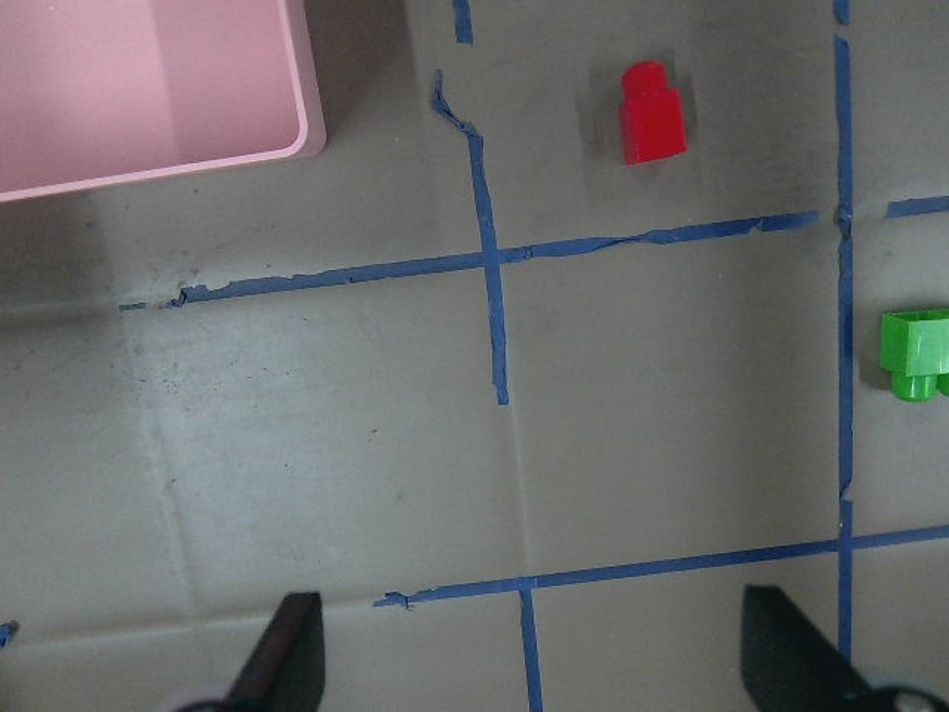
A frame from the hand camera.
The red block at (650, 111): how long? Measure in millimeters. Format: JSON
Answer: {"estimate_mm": 58}
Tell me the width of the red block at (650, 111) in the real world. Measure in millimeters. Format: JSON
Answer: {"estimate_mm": 36}
